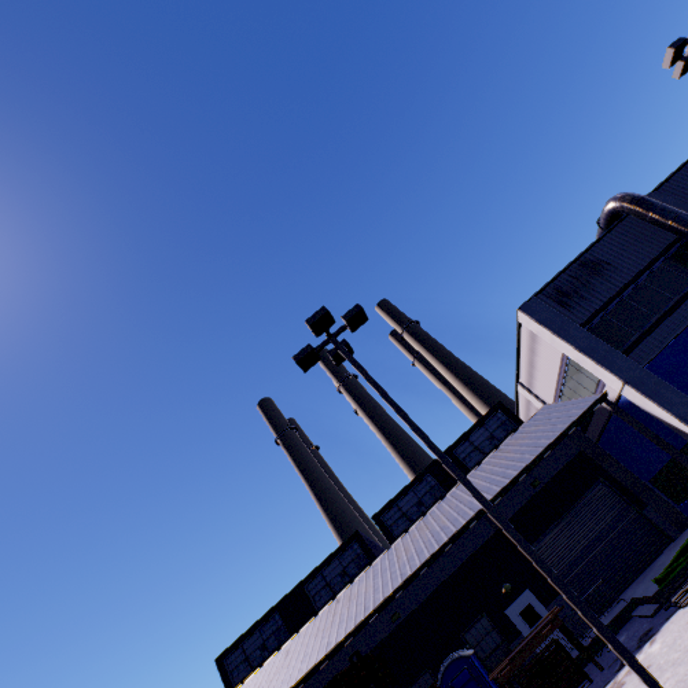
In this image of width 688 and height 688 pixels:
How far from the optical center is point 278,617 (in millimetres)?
26864

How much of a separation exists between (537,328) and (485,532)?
35.0 feet

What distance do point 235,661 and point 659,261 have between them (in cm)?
3036

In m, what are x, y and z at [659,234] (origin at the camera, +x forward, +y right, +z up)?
(19.62, 14.17, 4.99)

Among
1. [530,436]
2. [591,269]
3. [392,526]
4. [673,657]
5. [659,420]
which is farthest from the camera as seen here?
[392,526]

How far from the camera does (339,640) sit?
17226 mm

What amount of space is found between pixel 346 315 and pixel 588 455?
17508 mm

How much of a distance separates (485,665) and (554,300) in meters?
16.4

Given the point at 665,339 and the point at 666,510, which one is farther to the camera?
the point at 666,510

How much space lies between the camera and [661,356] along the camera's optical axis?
56.5ft

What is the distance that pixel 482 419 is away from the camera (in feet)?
93.5

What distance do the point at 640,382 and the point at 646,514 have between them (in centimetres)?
827

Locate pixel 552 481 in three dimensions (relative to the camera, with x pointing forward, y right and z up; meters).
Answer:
(22.97, 10.58, -6.85)

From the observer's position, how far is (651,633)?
44.5 feet

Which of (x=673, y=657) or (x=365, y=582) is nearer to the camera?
(x=673, y=657)

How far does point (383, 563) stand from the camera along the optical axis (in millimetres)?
21937

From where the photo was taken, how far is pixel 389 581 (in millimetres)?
18810

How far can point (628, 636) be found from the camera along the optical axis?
15577mm

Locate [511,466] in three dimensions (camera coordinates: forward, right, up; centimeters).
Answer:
(1954, 726, -520)

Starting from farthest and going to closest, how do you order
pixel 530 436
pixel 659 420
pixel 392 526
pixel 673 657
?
1. pixel 392 526
2. pixel 530 436
3. pixel 659 420
4. pixel 673 657

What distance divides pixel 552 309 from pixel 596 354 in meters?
2.62

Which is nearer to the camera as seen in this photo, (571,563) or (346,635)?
(346,635)

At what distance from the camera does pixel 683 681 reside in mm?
9089
